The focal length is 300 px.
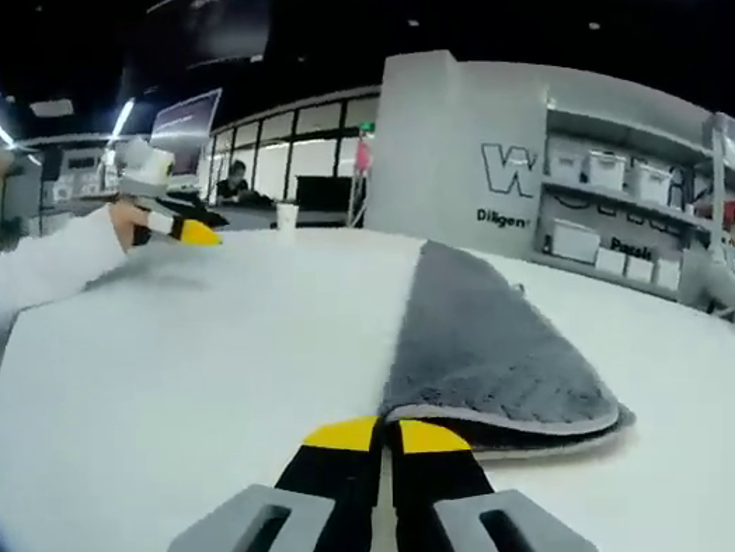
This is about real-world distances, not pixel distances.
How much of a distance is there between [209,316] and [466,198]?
272.4 centimetres

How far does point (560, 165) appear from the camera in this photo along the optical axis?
172.7 cm

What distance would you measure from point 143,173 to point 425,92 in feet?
9.60

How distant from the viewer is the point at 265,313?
0.27 metres

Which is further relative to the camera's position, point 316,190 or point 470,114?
point 316,190

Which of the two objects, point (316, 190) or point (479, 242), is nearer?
point (479, 242)

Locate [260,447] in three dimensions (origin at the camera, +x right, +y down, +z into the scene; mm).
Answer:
(-50, 78, 113)

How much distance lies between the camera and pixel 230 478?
0.09 m

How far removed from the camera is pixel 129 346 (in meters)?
0.16

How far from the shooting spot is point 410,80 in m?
2.56

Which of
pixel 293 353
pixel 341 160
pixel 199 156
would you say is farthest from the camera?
pixel 341 160

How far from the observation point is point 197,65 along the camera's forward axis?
0.53 metres

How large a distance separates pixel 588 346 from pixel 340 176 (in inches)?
155.17

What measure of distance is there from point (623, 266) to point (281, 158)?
488.1 centimetres

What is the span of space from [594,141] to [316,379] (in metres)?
2.85

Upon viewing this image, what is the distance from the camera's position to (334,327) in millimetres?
256

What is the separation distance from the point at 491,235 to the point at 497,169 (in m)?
0.62

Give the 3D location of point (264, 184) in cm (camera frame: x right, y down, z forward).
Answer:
(-183.8, -162.5, 488.5)

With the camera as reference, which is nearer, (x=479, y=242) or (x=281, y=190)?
(x=479, y=242)

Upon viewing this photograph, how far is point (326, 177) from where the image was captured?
3918 millimetres

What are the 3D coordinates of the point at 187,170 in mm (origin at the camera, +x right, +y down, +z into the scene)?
(-446, -261, 601)

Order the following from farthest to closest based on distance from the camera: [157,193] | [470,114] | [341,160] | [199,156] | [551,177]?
[341,160] → [470,114] → [551,177] → [199,156] → [157,193]

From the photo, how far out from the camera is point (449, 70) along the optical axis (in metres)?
2.36
